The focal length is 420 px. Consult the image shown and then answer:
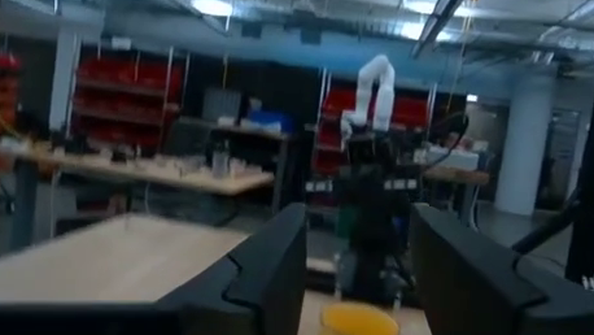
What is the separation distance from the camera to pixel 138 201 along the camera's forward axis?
3797 mm

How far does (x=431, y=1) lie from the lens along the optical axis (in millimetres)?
4715

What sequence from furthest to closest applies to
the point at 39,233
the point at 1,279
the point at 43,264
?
1. the point at 39,233
2. the point at 43,264
3. the point at 1,279

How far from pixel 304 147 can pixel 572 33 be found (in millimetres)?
3464

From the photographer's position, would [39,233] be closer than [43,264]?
No

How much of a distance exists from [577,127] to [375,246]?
18.804 ft

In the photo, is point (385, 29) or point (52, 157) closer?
point (52, 157)

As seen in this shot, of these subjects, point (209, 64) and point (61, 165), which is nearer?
point (61, 165)

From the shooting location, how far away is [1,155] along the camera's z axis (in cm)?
271.0

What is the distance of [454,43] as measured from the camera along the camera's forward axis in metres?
5.345

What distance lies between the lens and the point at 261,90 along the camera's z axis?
5457 millimetres

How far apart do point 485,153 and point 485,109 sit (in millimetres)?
3047

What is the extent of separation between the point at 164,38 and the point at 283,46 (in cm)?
160.5

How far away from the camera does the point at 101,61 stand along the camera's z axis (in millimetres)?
5016

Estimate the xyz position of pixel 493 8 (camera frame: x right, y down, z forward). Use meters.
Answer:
(2.150, -1.739, 4.370)

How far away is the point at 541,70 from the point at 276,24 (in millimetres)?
3574

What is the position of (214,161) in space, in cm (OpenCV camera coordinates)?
(-52.4, -4.0, 275.4)

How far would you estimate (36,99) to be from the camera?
4784 mm

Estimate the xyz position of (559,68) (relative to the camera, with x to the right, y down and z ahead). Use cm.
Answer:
(347.1, -131.0, 522.8)

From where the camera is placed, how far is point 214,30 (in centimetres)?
564.7

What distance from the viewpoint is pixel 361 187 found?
63.8cm

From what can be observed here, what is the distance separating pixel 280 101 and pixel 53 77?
8.555ft

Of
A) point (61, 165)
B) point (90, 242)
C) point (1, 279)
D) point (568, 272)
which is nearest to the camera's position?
point (1, 279)
